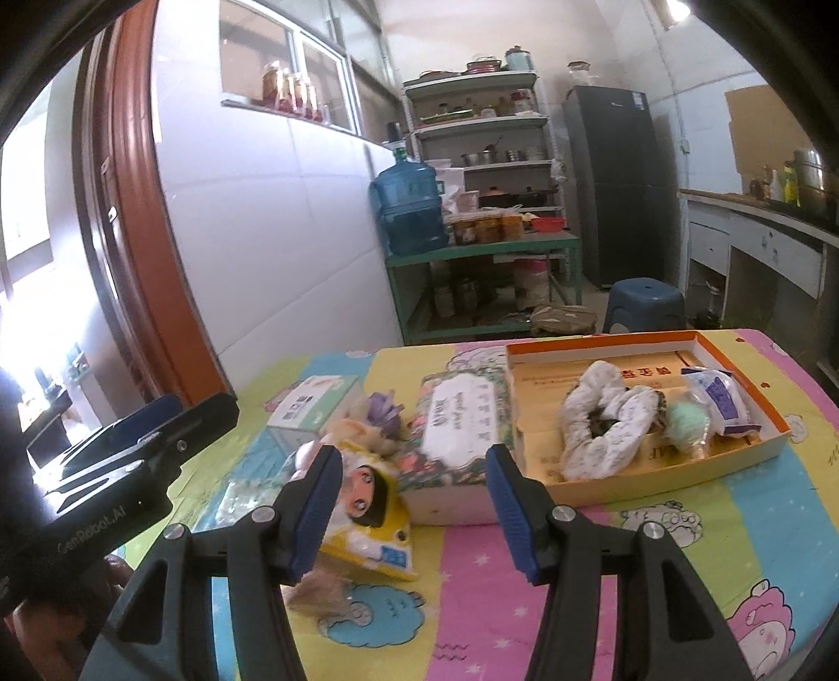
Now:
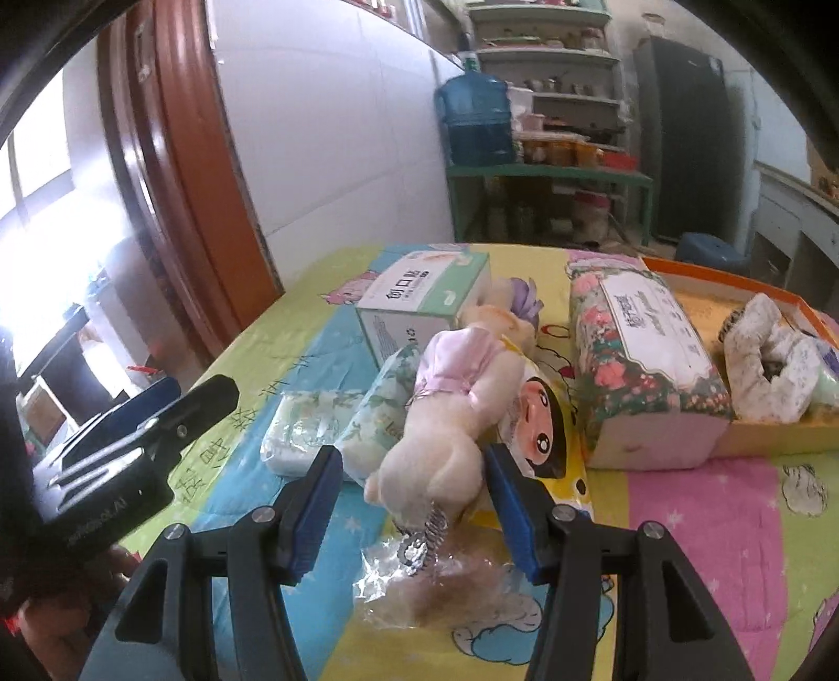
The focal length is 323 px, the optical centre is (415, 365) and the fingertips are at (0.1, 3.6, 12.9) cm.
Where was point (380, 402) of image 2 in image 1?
[273, 485]
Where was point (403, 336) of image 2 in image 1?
[295, 443]
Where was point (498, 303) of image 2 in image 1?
[356, 415]
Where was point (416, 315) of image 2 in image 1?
[296, 430]
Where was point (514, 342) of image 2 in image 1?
[357, 443]
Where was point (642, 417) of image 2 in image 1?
[425, 490]
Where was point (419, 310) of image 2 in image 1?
[298, 428]
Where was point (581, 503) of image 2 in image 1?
[398, 546]
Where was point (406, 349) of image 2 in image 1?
[295, 452]
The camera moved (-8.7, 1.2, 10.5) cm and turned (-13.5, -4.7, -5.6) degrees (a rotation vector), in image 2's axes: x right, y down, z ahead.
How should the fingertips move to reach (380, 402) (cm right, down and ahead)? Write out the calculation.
Same point in image 1: (273, 485)
Lens distortion: too large to triangulate
Depth by eye ≈ 15.5 cm
Right of the camera = (x - centre x) × depth / focal length = (380 - 415) × 15.5 / 323 = -1.7 cm
Down from the camera = (y - centre y) × depth / focal length = (402 - 365) × 15.5 / 323 = 1.8 cm
Offset = (right, down, depth) - fingertips = (-1.7, 1.8, 15.5) - (0.1, 3.6, 12.9) = (-1.8, -1.8, 2.6) cm
Is that point where the fingertips would close? no
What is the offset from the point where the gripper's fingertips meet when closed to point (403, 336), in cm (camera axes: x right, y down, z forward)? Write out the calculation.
Same point in image 1: (295, 443)
Lens distortion: too large to triangulate
Depth by eye ≈ 20.0 cm
Right of the camera = (x - centre x) × depth / focal length = (403 - 415) × 20.0 / 323 = -0.7 cm
Down from the camera = (y - centre y) × depth / focal length = (336 - 365) × 20.0 / 323 = -1.8 cm
Offset = (right, down, depth) - fingertips = (-0.7, -1.8, 20.0) - (0.1, 3.6, 12.9) = (-0.8, -5.4, 7.1) cm
Is that point where the fingertips would close? no
